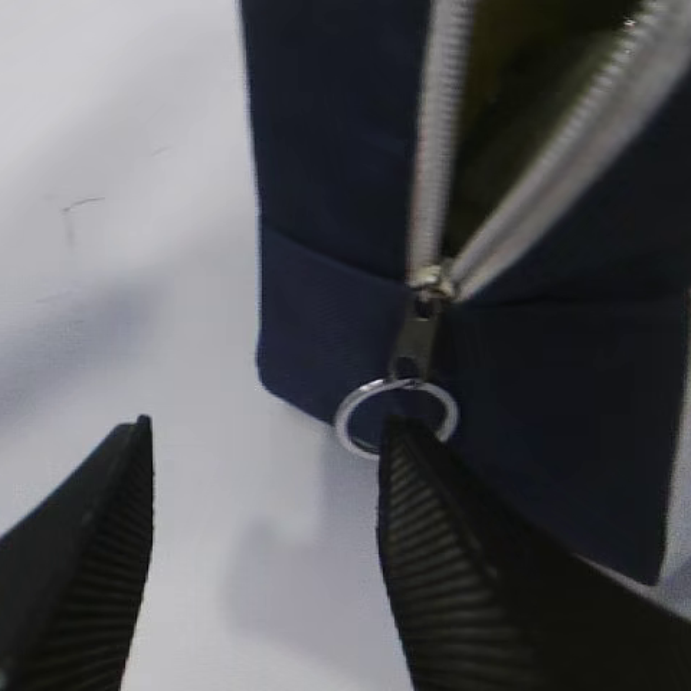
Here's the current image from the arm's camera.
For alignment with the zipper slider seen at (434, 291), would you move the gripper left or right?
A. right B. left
A
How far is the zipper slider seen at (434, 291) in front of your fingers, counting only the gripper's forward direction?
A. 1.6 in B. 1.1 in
A
